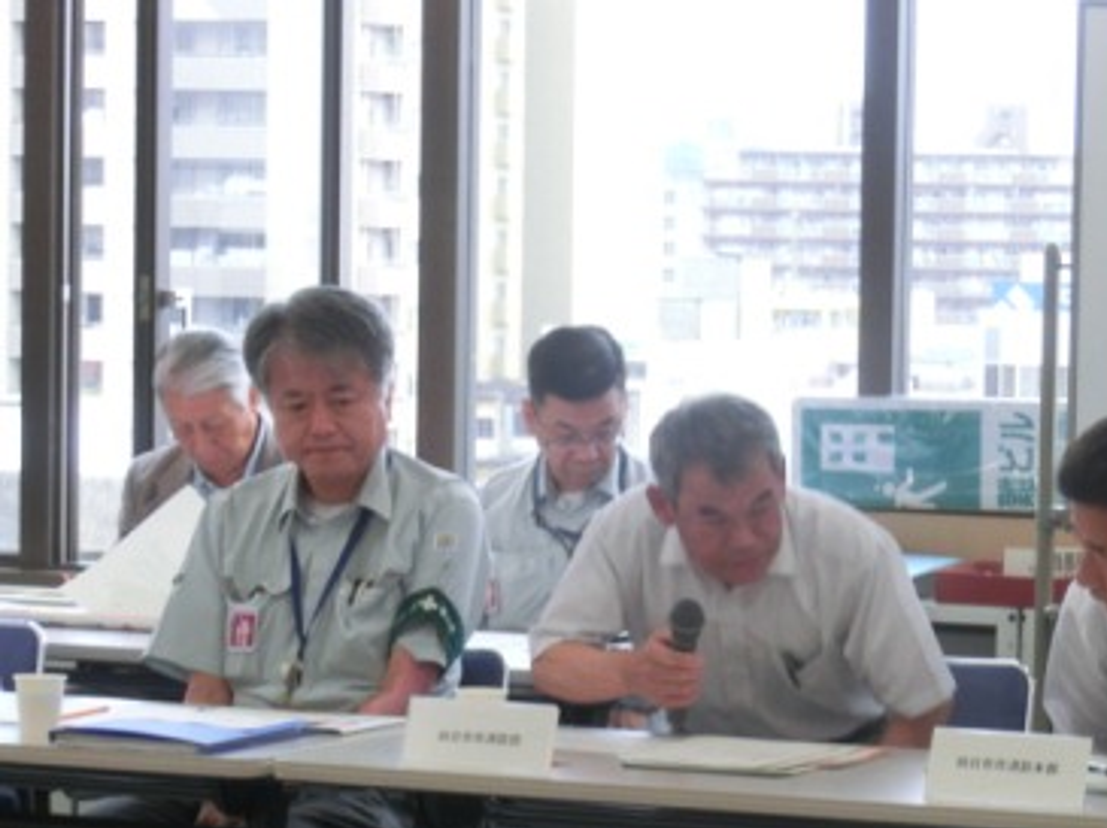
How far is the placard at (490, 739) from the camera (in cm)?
716.3
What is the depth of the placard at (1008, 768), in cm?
692.6
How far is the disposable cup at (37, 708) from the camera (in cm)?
739.7
